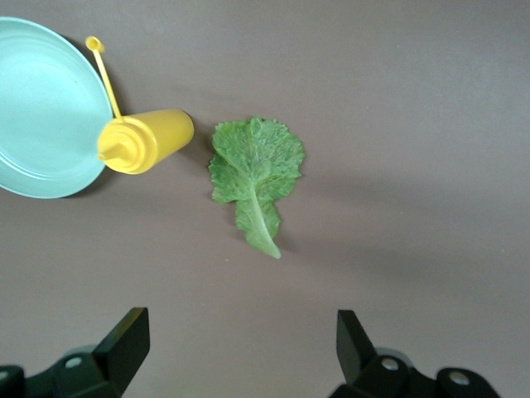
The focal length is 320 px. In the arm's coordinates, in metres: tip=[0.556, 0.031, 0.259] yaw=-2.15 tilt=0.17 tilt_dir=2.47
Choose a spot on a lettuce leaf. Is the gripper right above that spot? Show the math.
Lettuce leaf: at (255, 172)
Where the gripper would land: (259, 193)
Offset right in the image ≈ -0.004 m
Offset up in the image ≈ 0.028 m
Image right, in the arm's axes = (cos(yaw), sin(yaw)) = (cos(-2.15), sin(-2.15)) = (-0.547, -0.837)
Image up, in the arm's axes = (-sin(yaw), cos(yaw)) = (0.837, -0.547)
Move = offset right × image right + offset up × image up = -0.004 × (-0.547, -0.837) + 0.028 × (0.837, -0.547) = (0.026, -0.012) m
New position = tip + move = (0.556, 0.031) + (0.026, -0.012) = (0.582, 0.019) m
Length of the move = √(0.026² + (-0.012)²) = 0.029 m
Lined up (within 0.02 m)? 0.029 ≥ 0.02, so no
